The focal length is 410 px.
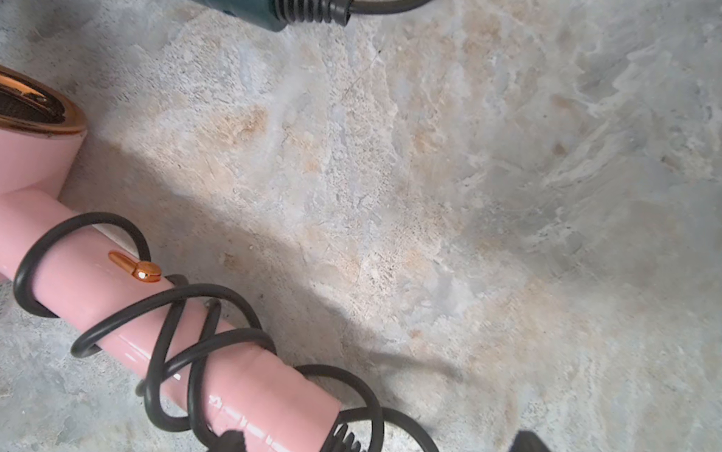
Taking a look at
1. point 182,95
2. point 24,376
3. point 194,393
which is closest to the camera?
point 194,393

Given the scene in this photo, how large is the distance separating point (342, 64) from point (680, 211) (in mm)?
149

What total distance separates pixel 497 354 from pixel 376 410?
0.183 ft

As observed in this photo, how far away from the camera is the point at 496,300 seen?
173mm

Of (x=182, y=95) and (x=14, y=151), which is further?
(x=182, y=95)

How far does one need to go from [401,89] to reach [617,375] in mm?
142

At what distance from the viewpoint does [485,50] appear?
16.7 centimetres

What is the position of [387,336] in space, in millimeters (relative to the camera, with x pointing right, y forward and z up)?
(12, 186, -47)

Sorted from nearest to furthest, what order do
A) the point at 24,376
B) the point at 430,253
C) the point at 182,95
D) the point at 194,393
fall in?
1. the point at 194,393
2. the point at 430,253
3. the point at 182,95
4. the point at 24,376

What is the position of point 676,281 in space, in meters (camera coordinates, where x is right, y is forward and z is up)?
(0.124, 0.156, -0.020)

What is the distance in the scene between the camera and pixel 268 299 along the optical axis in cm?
19.9

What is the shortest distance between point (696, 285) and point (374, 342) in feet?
0.430

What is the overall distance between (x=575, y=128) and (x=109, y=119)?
0.729 feet

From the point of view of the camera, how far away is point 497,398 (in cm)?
17.6

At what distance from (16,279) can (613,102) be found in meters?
0.241

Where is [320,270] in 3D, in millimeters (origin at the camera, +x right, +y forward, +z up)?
(-18, 192, -19)

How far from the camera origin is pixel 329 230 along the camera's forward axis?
18.9cm

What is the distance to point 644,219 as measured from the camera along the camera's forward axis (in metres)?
0.157

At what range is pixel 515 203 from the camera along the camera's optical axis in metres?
0.169

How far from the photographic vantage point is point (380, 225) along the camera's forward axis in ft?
0.601

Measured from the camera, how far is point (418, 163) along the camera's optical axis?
17.7 cm

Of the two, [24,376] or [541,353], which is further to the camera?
[24,376]

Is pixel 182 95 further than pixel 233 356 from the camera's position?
Yes
